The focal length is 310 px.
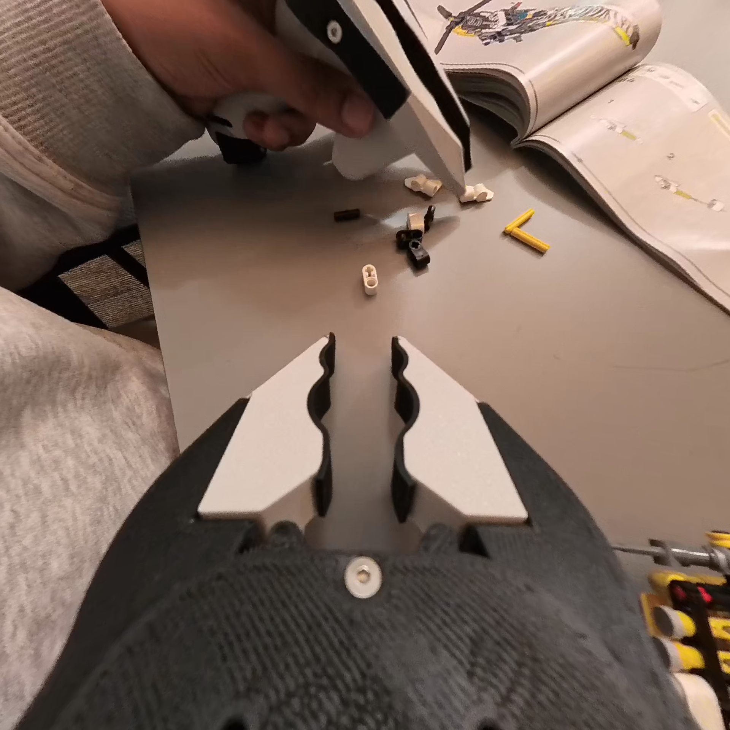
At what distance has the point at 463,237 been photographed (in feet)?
0.618

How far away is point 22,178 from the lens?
0.153m

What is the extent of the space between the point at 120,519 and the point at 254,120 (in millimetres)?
203

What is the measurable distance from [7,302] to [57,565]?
0.408ft

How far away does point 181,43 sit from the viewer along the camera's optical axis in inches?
5.30

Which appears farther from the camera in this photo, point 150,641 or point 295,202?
point 295,202

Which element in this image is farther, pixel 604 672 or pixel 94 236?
pixel 94 236

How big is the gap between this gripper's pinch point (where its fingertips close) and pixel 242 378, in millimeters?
69

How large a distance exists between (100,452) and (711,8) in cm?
54.8

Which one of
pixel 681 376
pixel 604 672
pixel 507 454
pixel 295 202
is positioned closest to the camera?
pixel 604 672

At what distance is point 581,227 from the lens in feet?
0.622

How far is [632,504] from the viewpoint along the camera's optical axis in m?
0.139

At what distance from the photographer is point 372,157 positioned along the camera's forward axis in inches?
6.68

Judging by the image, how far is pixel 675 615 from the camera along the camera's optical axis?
9.4 cm

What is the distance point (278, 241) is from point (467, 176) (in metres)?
0.132

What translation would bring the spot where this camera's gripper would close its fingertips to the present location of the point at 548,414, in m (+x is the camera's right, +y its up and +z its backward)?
(0.092, -0.039, 0.000)

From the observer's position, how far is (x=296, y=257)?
0.608ft

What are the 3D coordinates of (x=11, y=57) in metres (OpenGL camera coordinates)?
(-0.147, 0.128, -0.127)

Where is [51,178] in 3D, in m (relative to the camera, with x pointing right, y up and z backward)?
(-0.162, 0.097, -0.159)

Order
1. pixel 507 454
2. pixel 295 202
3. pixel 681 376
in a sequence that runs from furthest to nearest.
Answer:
1. pixel 295 202
2. pixel 681 376
3. pixel 507 454

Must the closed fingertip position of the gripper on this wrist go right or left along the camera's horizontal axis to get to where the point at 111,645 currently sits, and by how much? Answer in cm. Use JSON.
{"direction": "left", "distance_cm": 3.8}

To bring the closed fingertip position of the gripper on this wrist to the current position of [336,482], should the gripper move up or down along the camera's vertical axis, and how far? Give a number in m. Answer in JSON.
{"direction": "down", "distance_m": 0.070}

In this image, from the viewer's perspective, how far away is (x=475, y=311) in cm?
17.2

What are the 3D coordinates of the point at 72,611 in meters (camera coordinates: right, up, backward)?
(-0.095, -0.080, -0.100)

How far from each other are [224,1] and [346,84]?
56 millimetres

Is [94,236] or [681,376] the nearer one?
[681,376]

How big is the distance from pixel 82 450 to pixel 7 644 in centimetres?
6.3
